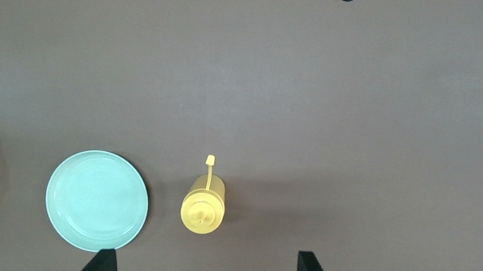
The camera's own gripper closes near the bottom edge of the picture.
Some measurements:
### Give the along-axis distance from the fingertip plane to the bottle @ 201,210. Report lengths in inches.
About 10.5 in

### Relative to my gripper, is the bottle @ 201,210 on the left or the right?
Left

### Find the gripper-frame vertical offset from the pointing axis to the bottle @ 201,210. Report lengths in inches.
Down: 2.4 in

